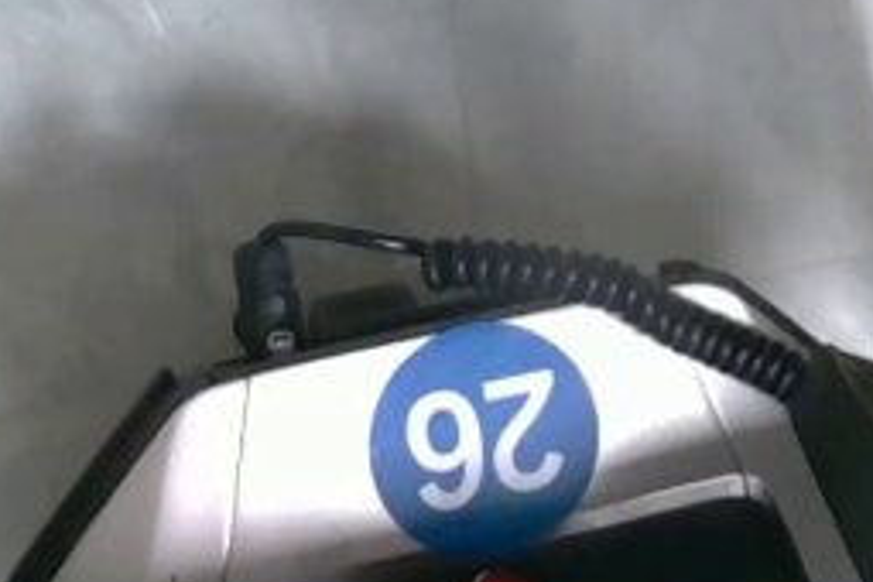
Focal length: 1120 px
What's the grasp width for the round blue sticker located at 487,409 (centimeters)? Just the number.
9.7
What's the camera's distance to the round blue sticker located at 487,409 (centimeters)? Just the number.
45.6
